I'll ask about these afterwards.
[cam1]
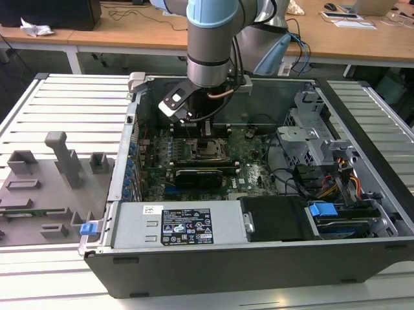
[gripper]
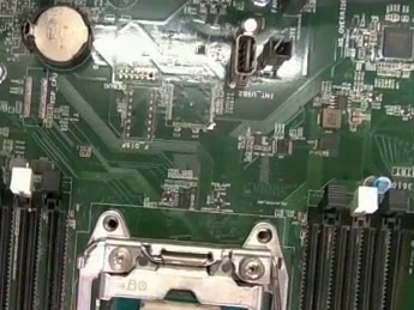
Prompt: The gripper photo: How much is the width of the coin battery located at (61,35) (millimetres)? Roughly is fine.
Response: 22 mm

